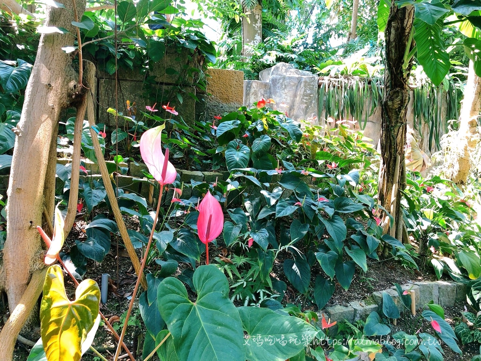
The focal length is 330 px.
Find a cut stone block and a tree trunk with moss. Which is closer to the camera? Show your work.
Cut stone block: at (340, 313), depth: about 239.4 cm
Tree trunk with moss: at (395, 114), depth: about 276.6 cm
Compare the depths: 239.4 < 276.6
Answer: cut stone block
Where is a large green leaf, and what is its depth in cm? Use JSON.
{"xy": [431, 50], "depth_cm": 228.5}
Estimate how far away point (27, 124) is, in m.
1.570
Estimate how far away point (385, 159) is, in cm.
289.0
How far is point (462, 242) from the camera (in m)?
3.131
